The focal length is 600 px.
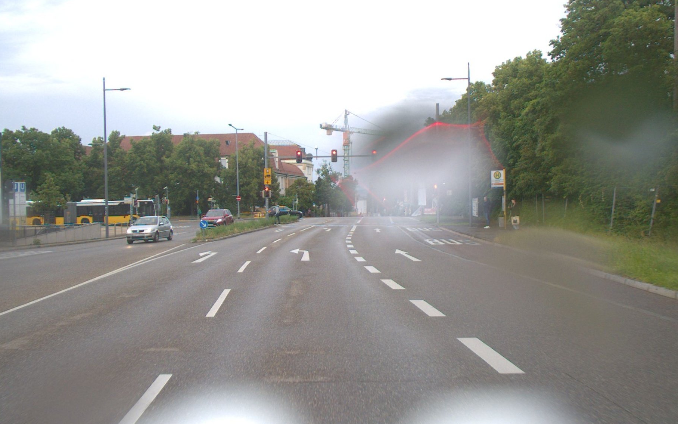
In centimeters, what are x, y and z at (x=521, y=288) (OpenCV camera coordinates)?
(347, 137, 1138)

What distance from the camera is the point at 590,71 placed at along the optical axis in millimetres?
34189

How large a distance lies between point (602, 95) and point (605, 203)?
623 cm

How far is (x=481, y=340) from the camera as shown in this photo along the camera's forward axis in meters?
6.92

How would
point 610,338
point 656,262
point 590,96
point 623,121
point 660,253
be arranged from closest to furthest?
point 610,338, point 656,262, point 660,253, point 623,121, point 590,96

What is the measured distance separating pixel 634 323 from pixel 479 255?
1112cm

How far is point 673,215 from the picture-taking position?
2063cm

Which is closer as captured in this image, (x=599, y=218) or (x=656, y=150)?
(x=656, y=150)

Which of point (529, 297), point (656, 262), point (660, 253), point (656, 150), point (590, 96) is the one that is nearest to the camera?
point (529, 297)

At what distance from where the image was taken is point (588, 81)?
1246 inches

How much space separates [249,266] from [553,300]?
8.03 m

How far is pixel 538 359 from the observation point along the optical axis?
6.02 meters

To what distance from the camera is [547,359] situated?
20.0ft

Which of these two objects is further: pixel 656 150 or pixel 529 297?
pixel 656 150

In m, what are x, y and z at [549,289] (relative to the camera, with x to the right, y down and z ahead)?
(3.91, 1.37, 11.17)

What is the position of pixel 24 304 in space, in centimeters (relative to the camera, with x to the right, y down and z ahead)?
(-530, 148, 1025)

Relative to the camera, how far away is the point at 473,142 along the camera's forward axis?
48441 millimetres

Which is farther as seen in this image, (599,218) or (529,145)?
(529,145)

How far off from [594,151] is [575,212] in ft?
9.87

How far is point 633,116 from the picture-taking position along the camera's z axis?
1004 inches

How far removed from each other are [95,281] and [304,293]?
18.0 ft

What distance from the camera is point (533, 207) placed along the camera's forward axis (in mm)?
38895

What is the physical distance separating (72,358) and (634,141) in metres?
24.8
